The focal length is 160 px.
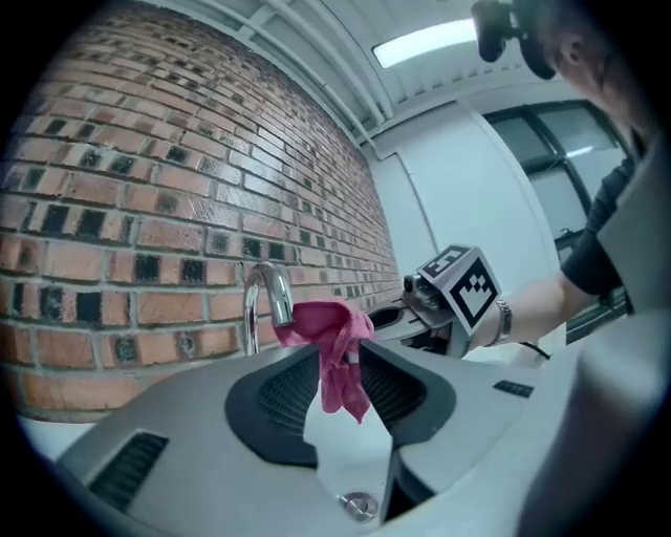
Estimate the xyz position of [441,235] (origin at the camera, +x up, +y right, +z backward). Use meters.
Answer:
(0.265, 0.917, -1.222)

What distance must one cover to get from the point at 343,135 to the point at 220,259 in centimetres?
150.0

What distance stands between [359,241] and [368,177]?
986 mm

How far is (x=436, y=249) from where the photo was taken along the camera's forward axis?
4.056 feet

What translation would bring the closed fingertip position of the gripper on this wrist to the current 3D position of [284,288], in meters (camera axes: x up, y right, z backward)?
(0.031, -0.058, -0.038)

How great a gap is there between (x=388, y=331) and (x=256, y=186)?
1.455 feet

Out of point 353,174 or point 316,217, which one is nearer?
point 316,217

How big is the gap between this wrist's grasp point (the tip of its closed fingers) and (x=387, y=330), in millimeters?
66

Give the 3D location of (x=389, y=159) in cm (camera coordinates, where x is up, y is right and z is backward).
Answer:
(117.8, 58.5, -152.0)

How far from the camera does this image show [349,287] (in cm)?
63.8

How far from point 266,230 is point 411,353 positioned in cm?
39.3

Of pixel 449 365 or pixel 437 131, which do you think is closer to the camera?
pixel 449 365

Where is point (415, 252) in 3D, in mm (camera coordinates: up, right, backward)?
(123, 716, -1347)

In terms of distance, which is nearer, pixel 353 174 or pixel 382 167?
pixel 353 174

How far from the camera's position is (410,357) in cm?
7.6

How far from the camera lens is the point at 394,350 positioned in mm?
86

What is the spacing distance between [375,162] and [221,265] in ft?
6.313

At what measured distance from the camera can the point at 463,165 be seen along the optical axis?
3.603 ft

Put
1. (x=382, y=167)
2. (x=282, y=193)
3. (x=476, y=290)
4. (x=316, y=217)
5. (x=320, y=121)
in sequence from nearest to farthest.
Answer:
(x=476, y=290) < (x=282, y=193) < (x=316, y=217) < (x=320, y=121) < (x=382, y=167)

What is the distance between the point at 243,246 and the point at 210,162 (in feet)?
0.726

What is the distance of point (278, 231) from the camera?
40.5 cm

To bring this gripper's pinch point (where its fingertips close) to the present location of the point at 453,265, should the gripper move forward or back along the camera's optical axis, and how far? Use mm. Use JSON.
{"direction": "forward", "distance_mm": 23}

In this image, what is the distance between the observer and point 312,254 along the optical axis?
50.1cm

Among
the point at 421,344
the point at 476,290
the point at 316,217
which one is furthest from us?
the point at 316,217

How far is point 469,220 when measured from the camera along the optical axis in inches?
43.18

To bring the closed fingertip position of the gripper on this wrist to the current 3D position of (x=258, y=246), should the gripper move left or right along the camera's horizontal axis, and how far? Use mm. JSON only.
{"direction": "left", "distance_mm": 190}

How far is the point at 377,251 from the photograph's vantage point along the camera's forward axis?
105.3 centimetres
